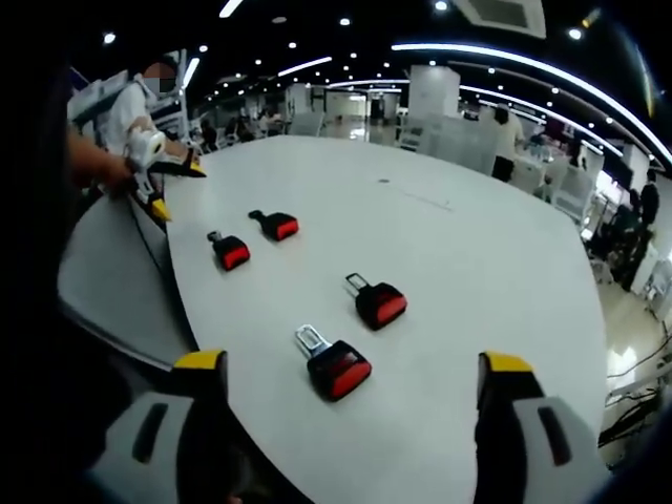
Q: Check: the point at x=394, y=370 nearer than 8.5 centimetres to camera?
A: No
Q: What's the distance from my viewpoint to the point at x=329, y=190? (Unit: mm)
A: 588 millimetres
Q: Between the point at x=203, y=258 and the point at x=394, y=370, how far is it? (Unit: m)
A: 0.362 metres
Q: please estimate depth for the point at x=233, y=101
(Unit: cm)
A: 463.6 centimetres
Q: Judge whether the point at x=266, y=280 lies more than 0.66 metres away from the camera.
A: No
